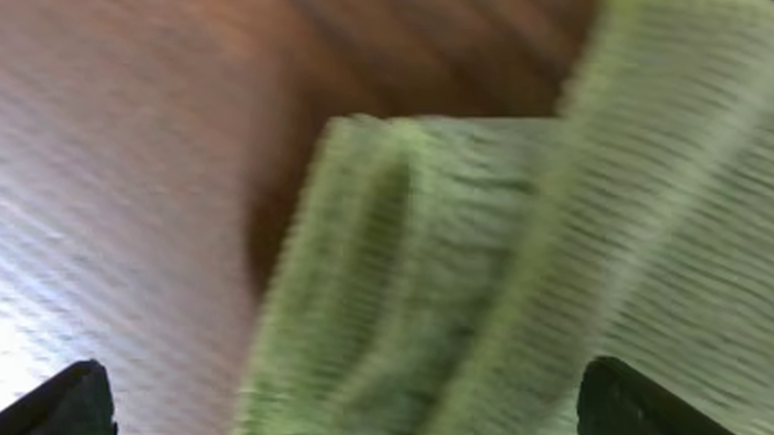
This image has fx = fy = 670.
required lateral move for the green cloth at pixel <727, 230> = right
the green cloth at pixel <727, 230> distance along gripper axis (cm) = 4.0
